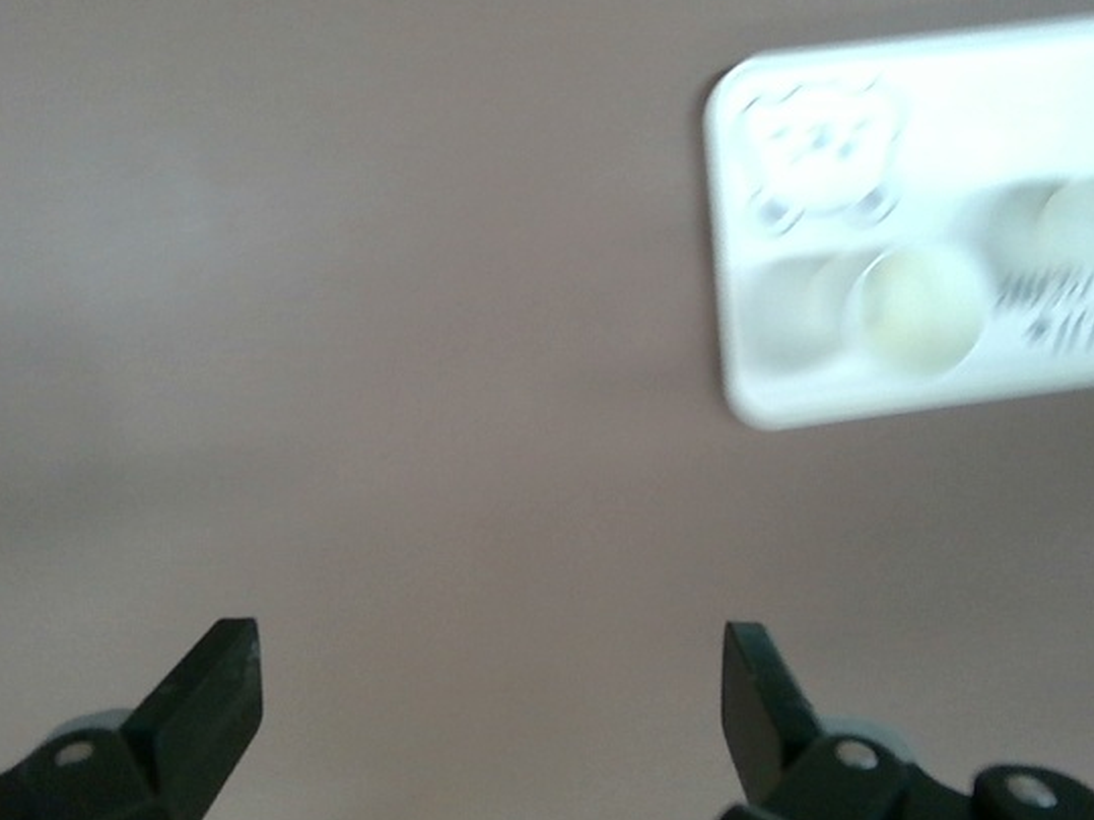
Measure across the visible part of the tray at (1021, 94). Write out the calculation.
Real span ≈ 23.0 cm
Edges: (934, 35), (977, 402)
Span in pixels = √((977 − 934)² + (402 − 35)²) = 370 px
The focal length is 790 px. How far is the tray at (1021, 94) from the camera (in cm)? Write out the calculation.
Depth = focal length × real span / span in pixels = 790 × 23.0 / 370 = 49.1 cm
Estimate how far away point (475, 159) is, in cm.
46.5
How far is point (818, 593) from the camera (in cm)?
52.7
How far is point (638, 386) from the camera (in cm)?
49.5
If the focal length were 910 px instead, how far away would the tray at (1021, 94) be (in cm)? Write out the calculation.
Depth = focal length × real span / span in pixels = 910 × 23.0 / 370 = 56.6 cm
